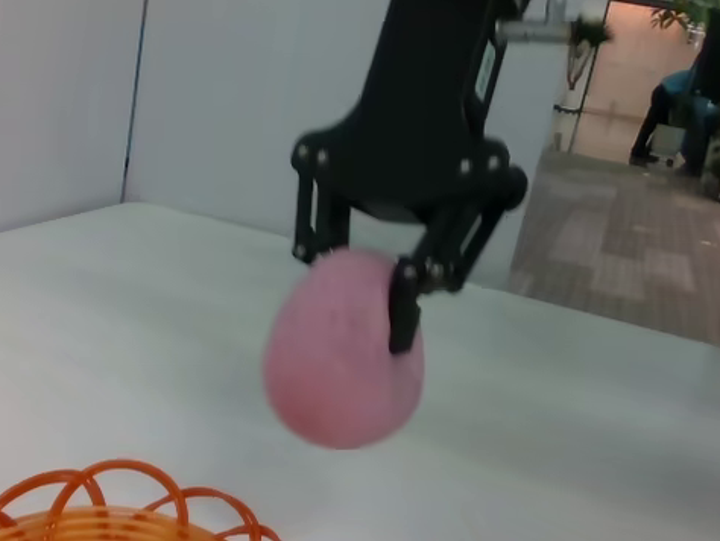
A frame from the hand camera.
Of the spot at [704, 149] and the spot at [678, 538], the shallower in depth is the spot at [678, 538].
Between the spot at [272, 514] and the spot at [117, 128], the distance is 0.51 m.
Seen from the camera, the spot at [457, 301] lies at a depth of 0.74 m.
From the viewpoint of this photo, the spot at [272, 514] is 0.38 m away.
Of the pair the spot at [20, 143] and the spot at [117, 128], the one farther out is the spot at [117, 128].
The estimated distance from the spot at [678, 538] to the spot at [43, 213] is 0.53 m.
